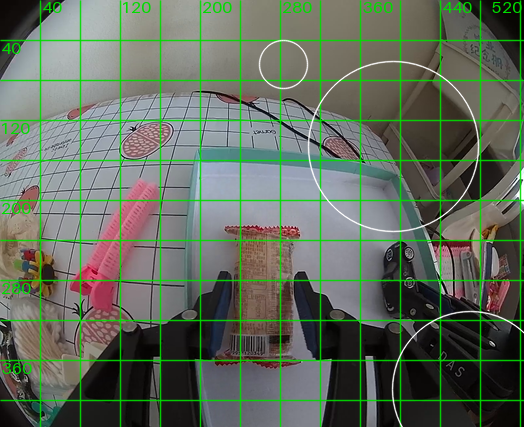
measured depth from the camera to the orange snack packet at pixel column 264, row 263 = 12.5 cm
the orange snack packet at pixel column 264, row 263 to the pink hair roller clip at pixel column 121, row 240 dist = 10.1 cm
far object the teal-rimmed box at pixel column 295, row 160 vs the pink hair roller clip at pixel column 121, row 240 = the teal-rimmed box
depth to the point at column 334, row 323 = 7.1 cm
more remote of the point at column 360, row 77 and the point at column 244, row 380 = the point at column 360, row 77
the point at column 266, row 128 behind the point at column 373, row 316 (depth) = 9.4 cm
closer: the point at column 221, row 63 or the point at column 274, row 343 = the point at column 274, row 343
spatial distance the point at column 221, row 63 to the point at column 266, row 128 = 18.5 cm
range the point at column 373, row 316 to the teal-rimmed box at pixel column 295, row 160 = 16.1 cm
